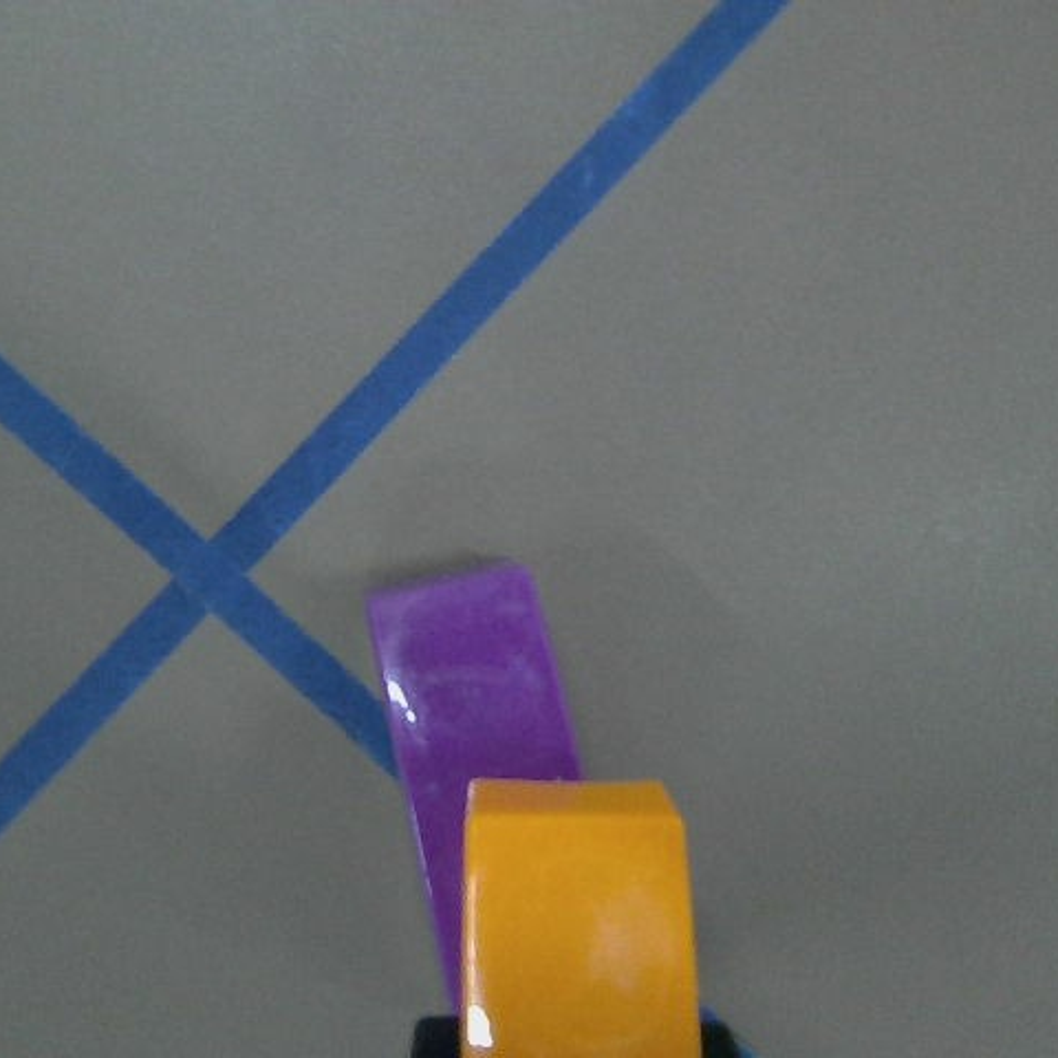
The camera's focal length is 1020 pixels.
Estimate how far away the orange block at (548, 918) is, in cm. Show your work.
True size ≈ 3.1 cm
Opposite edges: (463, 918), (691, 918)
Size in the image = 691 - 463 = 228 px
Distance from the camera = focal length · true size / size in the image = 1020 · 3.1 / 228 = 13.9 cm
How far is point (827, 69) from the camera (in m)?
0.201
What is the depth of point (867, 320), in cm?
20.4
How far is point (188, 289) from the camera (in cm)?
19.9
